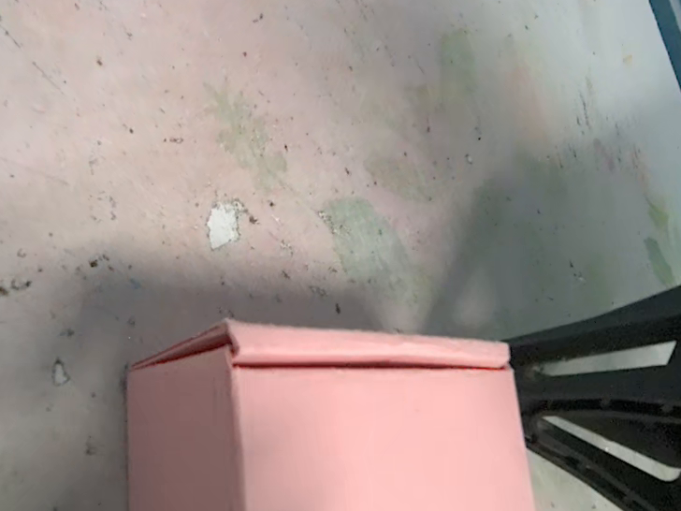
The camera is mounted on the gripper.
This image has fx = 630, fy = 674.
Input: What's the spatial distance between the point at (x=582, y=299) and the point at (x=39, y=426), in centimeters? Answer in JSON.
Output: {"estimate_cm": 28.6}
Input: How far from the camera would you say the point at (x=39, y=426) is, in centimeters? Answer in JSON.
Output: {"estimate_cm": 12.7}
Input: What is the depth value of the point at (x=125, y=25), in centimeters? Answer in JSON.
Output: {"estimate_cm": 16.7}
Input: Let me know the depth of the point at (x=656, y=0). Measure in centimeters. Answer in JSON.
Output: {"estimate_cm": 65.0}
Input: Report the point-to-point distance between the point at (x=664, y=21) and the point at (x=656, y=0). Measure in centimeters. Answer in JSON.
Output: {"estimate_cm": 2.0}
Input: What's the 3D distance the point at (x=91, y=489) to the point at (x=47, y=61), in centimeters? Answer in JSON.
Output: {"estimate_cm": 9.5}
